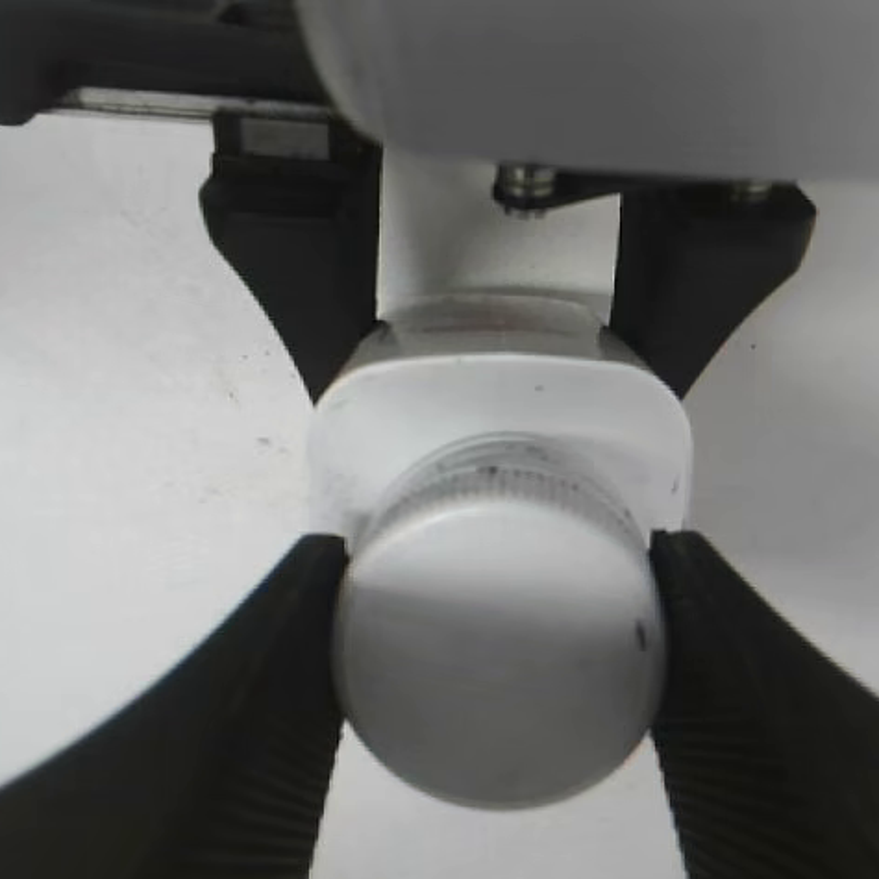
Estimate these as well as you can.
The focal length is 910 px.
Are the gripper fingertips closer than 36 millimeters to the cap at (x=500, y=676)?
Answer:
Yes
